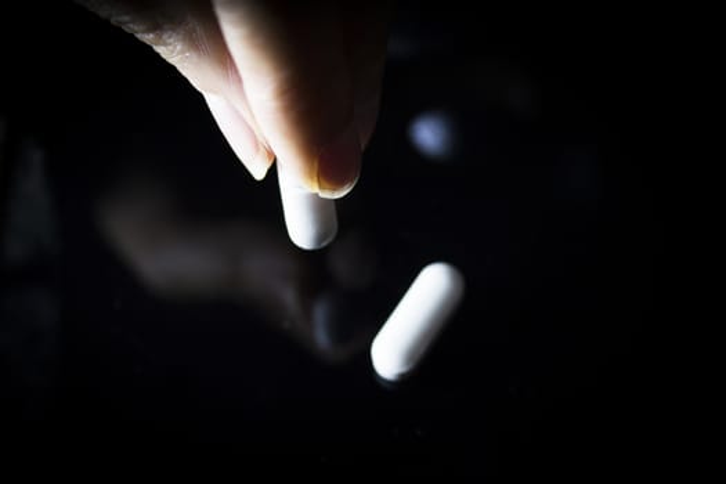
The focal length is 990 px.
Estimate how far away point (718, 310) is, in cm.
15.0
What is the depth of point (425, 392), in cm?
14.4
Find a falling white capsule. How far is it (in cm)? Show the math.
Location: (416, 321)
Opposite edges: (380, 376), (452, 266)
Size in the image = √((452 − 380)² + (376 − 266)²) = 131 px
Physical size ≈ 1.9 cm
Distance from the camera = focal length × physical size / size in the image = 990 × 1.9 / 131 = 14.4 cm
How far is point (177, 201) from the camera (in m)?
0.164
